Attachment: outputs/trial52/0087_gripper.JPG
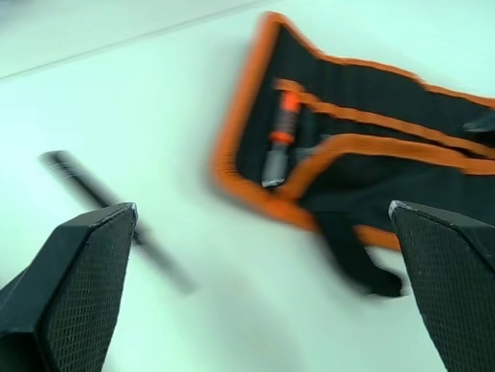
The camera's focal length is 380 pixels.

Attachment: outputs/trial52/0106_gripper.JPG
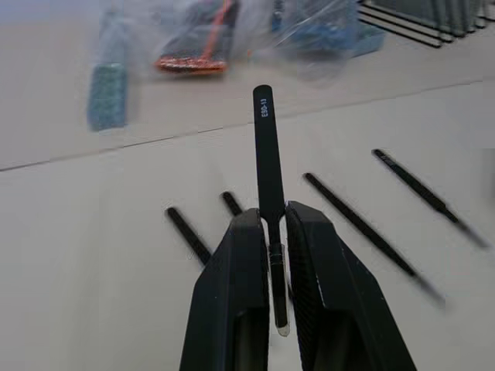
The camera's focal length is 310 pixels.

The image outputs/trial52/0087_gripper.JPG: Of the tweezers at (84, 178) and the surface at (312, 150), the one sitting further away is the surface at (312, 150).
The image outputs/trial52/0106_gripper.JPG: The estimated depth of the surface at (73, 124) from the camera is 0.29 meters.
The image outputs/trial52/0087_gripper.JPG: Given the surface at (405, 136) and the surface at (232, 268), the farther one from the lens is the surface at (405, 136).
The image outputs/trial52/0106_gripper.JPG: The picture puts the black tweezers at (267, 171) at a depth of 0.11 meters.
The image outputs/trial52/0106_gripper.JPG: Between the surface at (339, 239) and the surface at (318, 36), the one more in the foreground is the surface at (339, 239).
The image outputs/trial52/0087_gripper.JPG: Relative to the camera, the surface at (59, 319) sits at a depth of 0.06 meters.
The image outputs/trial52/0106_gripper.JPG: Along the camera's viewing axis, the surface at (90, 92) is 0.32 meters out.
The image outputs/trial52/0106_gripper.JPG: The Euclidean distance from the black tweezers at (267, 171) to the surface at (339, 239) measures 0.04 meters.
